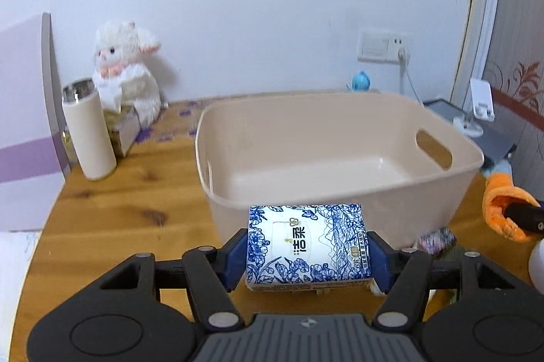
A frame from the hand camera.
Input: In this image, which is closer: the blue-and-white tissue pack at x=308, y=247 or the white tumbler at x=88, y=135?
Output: That's the blue-and-white tissue pack.
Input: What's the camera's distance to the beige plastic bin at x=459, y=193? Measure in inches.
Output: It's about 10.9 in away.
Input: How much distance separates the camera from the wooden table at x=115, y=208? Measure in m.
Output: 0.328 m.
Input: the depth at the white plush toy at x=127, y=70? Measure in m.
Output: It's 0.449 m away.
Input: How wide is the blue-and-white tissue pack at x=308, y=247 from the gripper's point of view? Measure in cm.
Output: Best guess: 5.8 cm.
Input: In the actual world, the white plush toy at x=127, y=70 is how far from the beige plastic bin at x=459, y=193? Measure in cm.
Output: approx 57.6 cm
